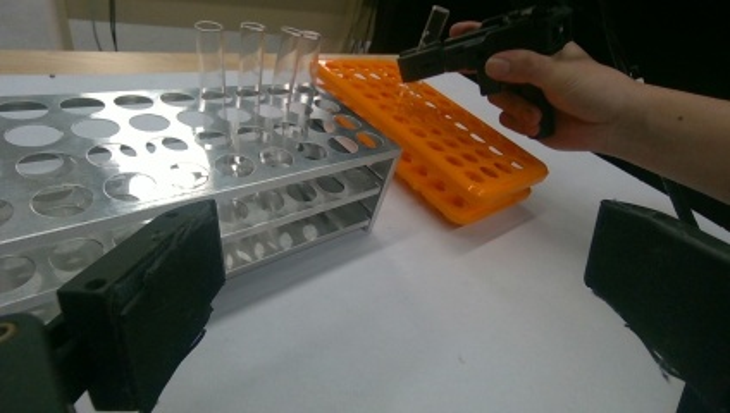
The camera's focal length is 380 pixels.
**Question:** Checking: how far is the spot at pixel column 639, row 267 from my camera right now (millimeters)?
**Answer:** 79 mm

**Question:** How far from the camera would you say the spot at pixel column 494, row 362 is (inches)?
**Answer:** 9.0 in

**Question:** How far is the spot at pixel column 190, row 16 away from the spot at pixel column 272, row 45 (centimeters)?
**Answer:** 61.7 cm

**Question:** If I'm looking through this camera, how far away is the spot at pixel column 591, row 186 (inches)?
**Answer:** 18.5 in

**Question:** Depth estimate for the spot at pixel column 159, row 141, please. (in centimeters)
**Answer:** 18.2 cm

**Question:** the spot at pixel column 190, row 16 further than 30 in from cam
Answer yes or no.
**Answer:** yes

